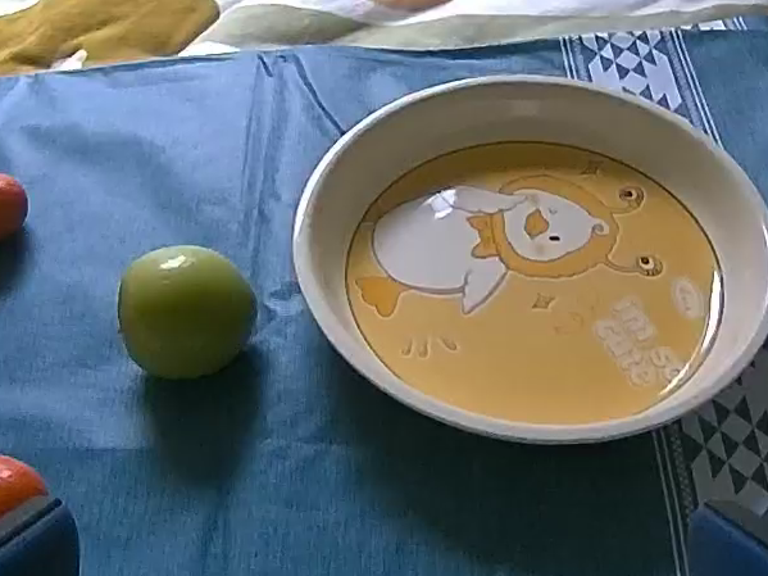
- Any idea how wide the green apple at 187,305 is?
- roughly 2 in
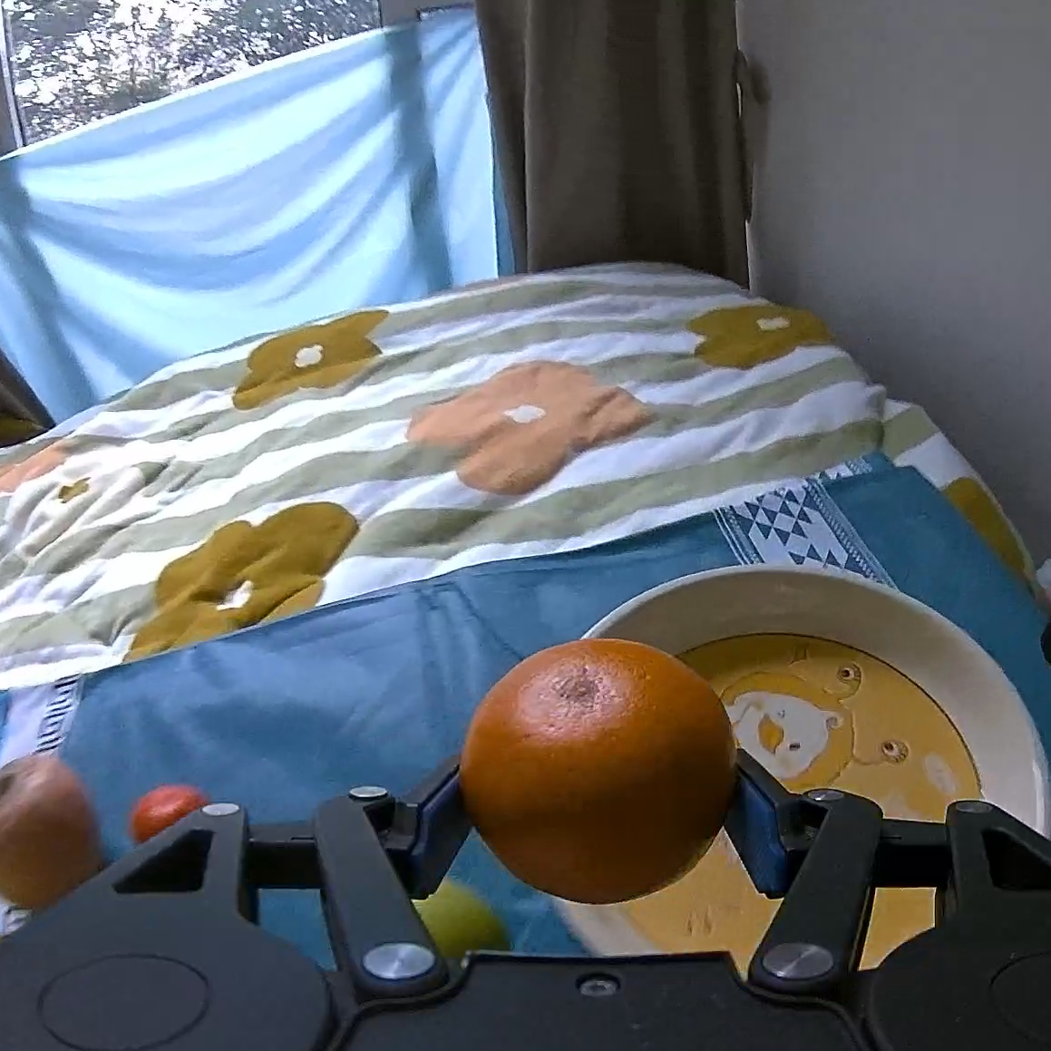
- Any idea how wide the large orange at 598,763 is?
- roughly 2 in
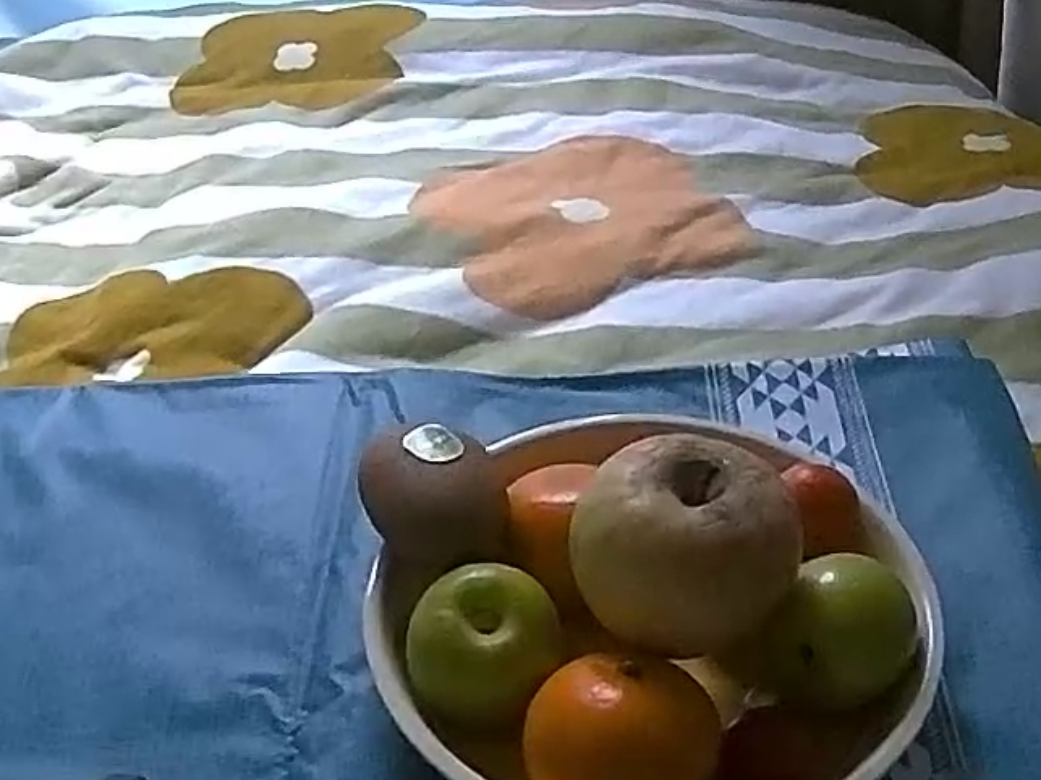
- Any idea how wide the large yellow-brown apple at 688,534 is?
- roughly 3 in
